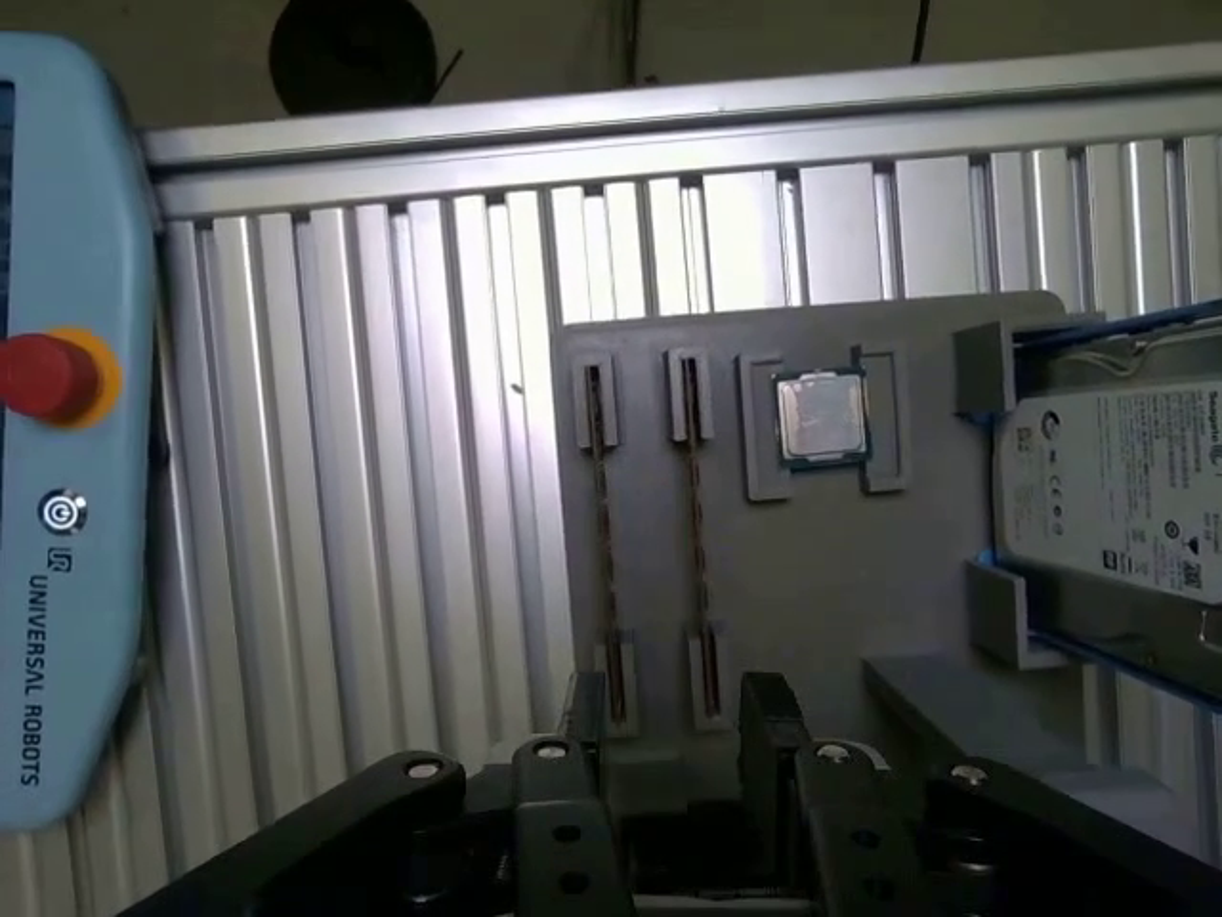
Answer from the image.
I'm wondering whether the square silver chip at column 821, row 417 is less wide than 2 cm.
No
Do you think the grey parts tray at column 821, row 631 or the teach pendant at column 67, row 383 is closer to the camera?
teach pendant
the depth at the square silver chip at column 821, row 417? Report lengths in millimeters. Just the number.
290
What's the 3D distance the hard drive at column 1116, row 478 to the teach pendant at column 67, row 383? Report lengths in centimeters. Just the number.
34.3
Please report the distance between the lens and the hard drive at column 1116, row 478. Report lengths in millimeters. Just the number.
228
